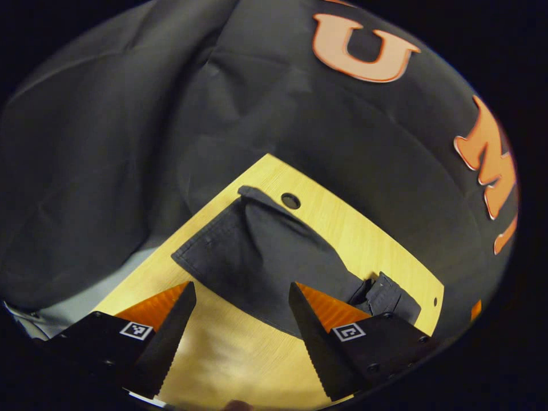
What depth would a depth sensor at the camera report for the spot at <133, 161>? Roughly is fine.
roughly 39 centimetres

Going by depth from the camera, is the spot at <148, 314> the nearer one relative to the spot at <252, 322>? Yes or no?
yes

I want to know how far the spot at <148, 314> is from the spot at <124, 224>. Roughly is fine.
roughly 67 centimetres

What is the depth value of the spot at <377, 269>? Roughly is fine.
roughly 44 centimetres

Which of the two, the spot at <379, 238> or the spot at <207, 277>, is further from the camera?
the spot at <379, 238>

Along the viewing direction, how far away is the spot at <124, 224>? Roughly is fine.
roughly 52 centimetres

Find the real distance, not the image one, between the spot at <133, 161> and the spot at <379, 238>. Roughly is fine.
roughly 80 centimetres

